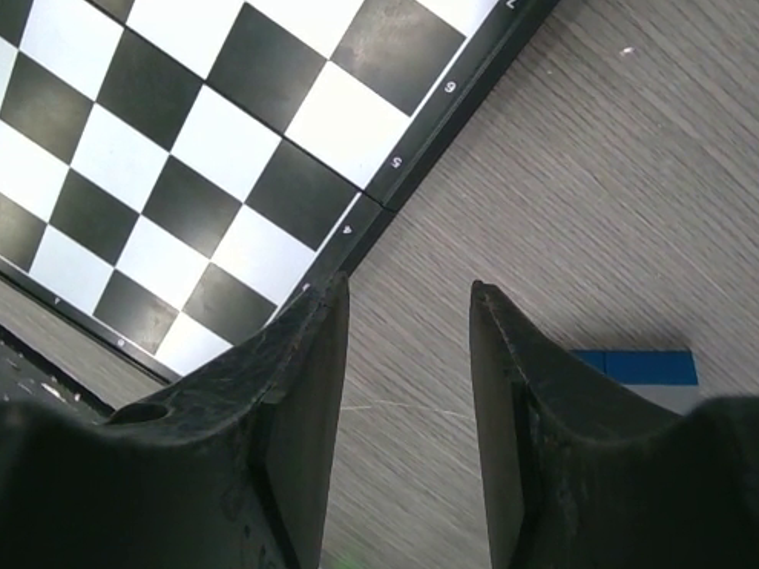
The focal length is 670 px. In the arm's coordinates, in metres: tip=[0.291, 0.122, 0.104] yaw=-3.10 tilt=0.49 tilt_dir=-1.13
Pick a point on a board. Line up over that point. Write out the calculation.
Board: pixel (144, 57)
Where the gripper would land: (463, 158)
Gap right in the picture ≈ -0.107 m
Gap up in the picture ≈ 0.033 m
Picture right, in the arm's axes = (cos(yaw), sin(yaw)) = (cos(-3.10), sin(-3.10)) = (-0.999, -0.042)
Picture up, in the arm's axes = (-sin(yaw), cos(yaw)) = (0.042, -0.999)
Move = gap right × picture right + gap up × picture up = -0.107 × (-0.999, -0.042) + 0.033 × (0.042, -0.999) = (0.108, -0.028) m
New position = tip + move = (0.291, 0.122) + (0.108, -0.028) = (0.399, 0.094) m
Distance to move = √(0.108² + (-0.028)²) = 0.112 m
Lined up before the move (within 0.02 m)? 0.112 ≥ 0.02, so no
